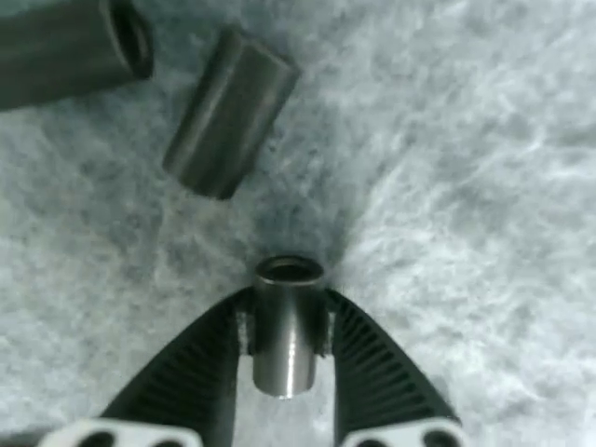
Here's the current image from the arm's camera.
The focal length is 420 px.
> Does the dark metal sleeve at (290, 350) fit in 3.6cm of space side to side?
Yes.
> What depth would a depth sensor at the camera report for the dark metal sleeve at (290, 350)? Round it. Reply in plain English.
Looks like 11cm.
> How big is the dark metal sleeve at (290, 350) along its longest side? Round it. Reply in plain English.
Roughly 4cm.
